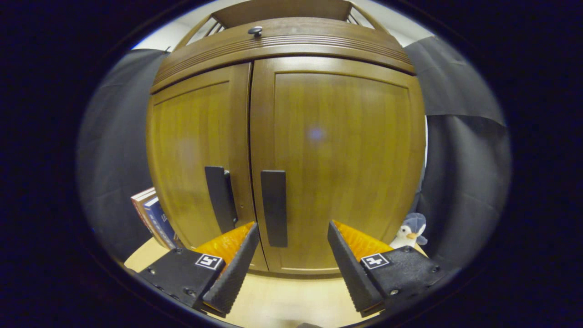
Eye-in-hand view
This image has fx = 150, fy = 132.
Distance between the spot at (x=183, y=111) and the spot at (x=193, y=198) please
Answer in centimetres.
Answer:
approx. 18.3 cm
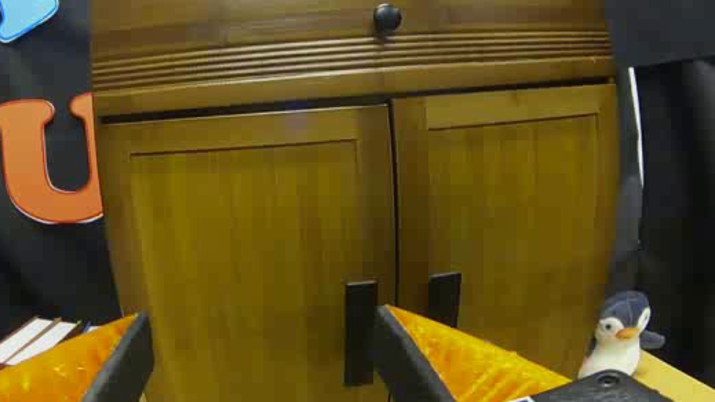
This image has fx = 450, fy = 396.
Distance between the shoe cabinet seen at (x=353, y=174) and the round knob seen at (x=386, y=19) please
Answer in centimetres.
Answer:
approx. 15.8 cm
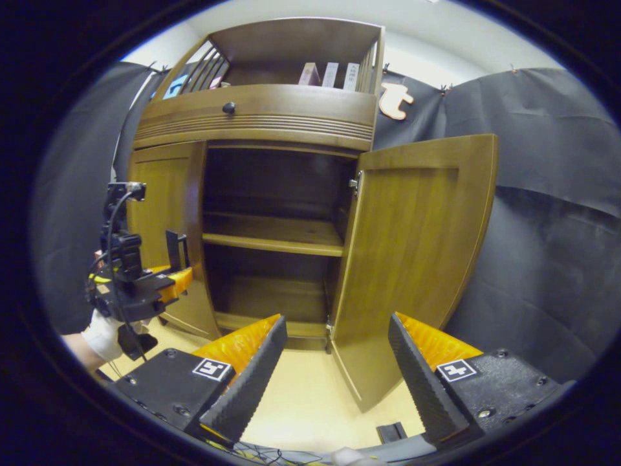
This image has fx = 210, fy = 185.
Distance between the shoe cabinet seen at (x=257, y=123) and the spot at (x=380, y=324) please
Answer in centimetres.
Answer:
approx. 42.9 cm
